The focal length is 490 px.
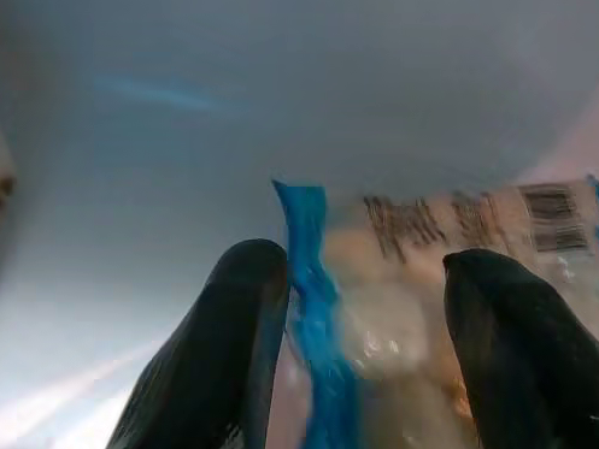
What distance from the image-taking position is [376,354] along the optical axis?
3.73 inches

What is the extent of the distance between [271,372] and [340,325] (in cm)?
2.3

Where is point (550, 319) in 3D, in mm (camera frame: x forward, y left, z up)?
(67, -35, -13)

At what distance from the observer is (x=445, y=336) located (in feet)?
0.322

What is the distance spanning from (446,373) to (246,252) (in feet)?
0.148

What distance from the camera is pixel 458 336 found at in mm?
91

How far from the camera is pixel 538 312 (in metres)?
0.069

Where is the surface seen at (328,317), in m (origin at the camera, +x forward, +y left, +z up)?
(0.101, -0.006, -0.019)

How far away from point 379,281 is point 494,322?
34mm

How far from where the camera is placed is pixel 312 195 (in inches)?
4.90

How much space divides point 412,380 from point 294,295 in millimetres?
30

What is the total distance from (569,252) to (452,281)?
46 mm

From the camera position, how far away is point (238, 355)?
0.209 ft

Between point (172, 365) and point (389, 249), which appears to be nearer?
point (172, 365)

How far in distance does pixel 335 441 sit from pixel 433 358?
0.024m

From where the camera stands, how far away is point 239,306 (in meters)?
0.072

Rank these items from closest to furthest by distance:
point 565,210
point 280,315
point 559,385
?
point 559,385 < point 280,315 < point 565,210

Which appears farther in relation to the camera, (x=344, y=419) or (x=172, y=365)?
(x=344, y=419)

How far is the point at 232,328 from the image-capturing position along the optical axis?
2.67 inches

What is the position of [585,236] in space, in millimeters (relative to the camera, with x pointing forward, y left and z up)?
(119, -72, -3)

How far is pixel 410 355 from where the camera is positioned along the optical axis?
0.094 metres

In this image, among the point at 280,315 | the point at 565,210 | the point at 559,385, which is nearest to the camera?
the point at 559,385

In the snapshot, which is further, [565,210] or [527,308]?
[565,210]
